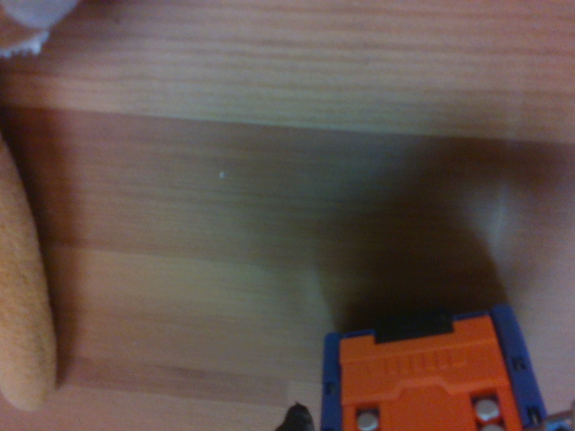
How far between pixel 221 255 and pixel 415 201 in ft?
0.170

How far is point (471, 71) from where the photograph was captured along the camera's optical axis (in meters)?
0.114

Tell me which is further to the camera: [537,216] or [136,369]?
[136,369]

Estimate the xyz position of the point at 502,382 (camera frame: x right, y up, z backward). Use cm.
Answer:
(4.3, -3.4, -11.0)

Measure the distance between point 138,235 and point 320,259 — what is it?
48 mm

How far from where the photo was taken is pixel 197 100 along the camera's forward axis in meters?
0.124

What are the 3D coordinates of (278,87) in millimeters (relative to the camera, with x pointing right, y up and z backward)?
(-2, 27, -120)

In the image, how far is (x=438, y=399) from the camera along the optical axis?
11.0cm

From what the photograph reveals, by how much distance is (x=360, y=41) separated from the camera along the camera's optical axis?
4.51 inches

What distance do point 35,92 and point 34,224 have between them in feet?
0.112

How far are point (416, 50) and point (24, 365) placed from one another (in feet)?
0.439

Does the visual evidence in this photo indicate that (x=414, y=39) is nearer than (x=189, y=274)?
Yes

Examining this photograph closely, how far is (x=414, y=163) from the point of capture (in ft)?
0.411

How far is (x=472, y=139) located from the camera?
0.121 m

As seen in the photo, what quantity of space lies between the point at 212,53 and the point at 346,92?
3.0 cm

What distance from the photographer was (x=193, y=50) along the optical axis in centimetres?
11.9

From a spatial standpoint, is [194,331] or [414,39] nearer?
[414,39]

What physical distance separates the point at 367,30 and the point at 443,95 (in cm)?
2.1

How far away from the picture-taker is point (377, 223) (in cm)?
13.4

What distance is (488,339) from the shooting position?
0.118 metres

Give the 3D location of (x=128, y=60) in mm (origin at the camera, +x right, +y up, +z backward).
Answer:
(-35, 33, -121)
